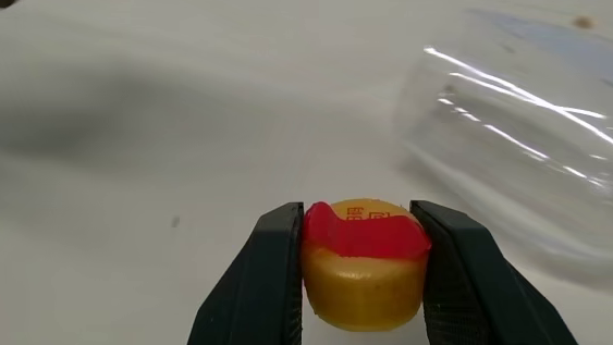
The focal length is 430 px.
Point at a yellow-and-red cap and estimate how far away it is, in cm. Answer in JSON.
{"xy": [363, 262], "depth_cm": 7.7}
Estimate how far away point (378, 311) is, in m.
0.077
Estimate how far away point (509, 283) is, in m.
0.066
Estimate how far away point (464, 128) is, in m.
0.203
